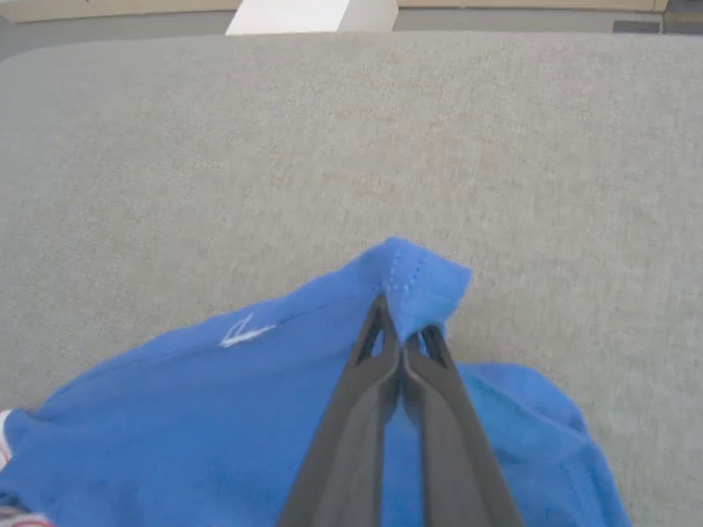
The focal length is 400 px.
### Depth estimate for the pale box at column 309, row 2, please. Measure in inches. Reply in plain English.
From where the picture was taken, the pale box at column 309, row 2 is about 26.5 in away.

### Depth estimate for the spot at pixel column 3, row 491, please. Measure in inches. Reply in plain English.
From where the picture was taken, the spot at pixel column 3, row 491 is about 9.1 in away.

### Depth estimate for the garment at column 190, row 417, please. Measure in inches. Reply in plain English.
From where the picture was taken, the garment at column 190, row 417 is about 8.5 in away.

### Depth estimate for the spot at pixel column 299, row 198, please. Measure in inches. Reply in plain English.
From where the picture was taken, the spot at pixel column 299, row 198 is about 9.9 in away.

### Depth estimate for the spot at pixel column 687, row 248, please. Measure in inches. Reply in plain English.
From where the picture was taken, the spot at pixel column 687, row 248 is about 6.8 in away.

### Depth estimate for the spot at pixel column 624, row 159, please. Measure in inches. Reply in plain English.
From where the picture was taken, the spot at pixel column 624, row 159 is about 7.8 in away.

